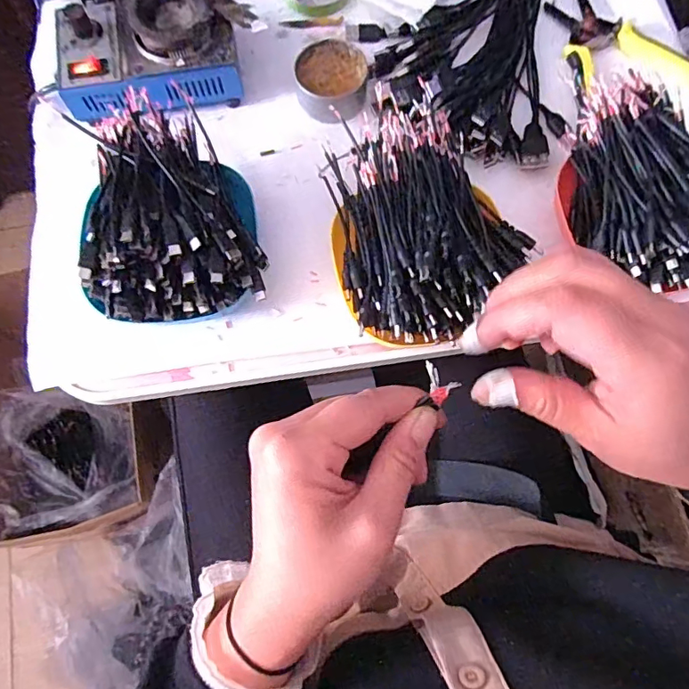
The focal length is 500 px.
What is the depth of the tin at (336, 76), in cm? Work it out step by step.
Endpoints: (331, 37), (331, 124)
True size ≈ 7.7 cm
Apparent size = 124 - 37 = 87 px
Distance = focal length * true size / apparent size = 500 * 7.7 / 87 = 44.3 cm
